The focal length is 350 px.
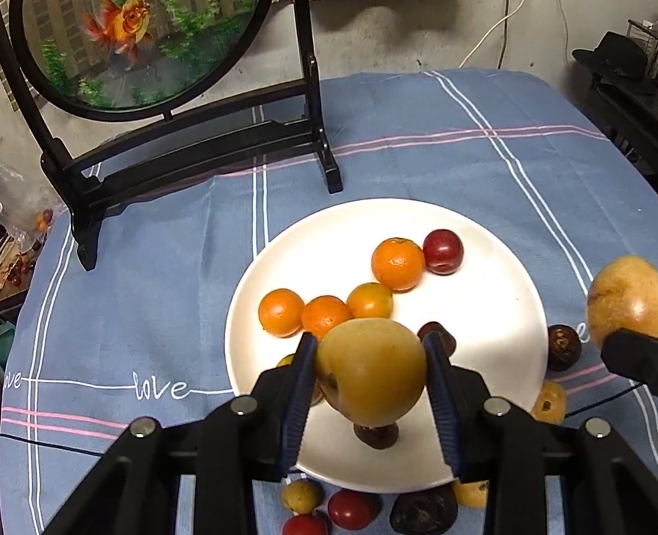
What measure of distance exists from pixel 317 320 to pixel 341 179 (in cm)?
21.2

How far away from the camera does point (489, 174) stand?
0.36 m

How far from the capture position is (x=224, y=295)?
1.050 ft

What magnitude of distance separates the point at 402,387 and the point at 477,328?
0.654 ft

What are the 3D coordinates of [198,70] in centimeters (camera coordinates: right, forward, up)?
(-14.6, 30.8, 20.7)

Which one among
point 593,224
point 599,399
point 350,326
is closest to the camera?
point 350,326

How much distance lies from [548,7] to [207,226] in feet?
4.03

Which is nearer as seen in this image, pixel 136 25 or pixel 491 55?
pixel 136 25

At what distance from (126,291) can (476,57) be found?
3.711ft

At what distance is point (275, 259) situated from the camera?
0.31 metres

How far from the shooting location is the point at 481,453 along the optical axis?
2.57 inches

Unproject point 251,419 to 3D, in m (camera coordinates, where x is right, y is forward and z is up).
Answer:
(-0.020, 0.077, -0.037)

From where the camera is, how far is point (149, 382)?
27.3cm

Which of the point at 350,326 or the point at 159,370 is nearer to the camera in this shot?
the point at 350,326

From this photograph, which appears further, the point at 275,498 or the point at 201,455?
the point at 275,498

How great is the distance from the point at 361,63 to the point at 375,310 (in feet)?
3.14

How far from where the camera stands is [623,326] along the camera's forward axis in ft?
0.28

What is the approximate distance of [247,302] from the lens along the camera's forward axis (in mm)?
286

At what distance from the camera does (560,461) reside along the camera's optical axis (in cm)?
5.8

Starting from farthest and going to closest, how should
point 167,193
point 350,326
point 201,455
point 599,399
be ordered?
1. point 167,193
2. point 599,399
3. point 350,326
4. point 201,455

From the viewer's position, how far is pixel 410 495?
192 millimetres

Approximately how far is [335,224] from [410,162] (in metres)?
0.14

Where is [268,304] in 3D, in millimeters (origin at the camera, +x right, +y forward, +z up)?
(-48, 270, -29)
